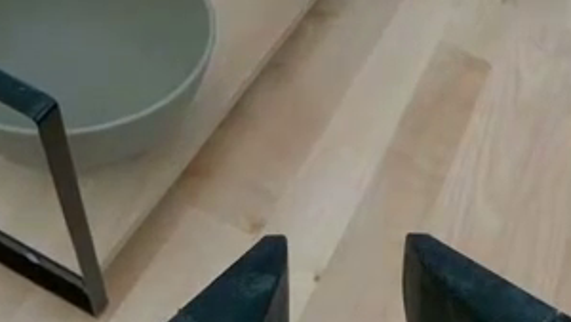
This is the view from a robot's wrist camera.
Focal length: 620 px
If you measured from the camera, would the surface at <96, 309> or the surface at <269, 162> be closer? Tell me briefly. -> The surface at <96, 309> sits closer.
What distance separates the surface at <73, 46> from the camera? Tell me briefly. -> The camera is 36.9 cm from the surface at <73, 46>.
How far into the scene is the surface at <334, 185>, counting from the camera? Tell me briefly. -> That's 41.7 cm.
Figure out whether the surface at <524, 37> or the surface at <404, 212> is nearer the camera. Tell me briefly. -> the surface at <404, 212>
How much distance separates the camera from the surface at <86, 107>? Tell me briefly. -> Its depth is about 36.3 cm.
So how far is the surface at <96, 309> from the surface at <404, 212>? Tell me briefly. -> About 20.4 cm.
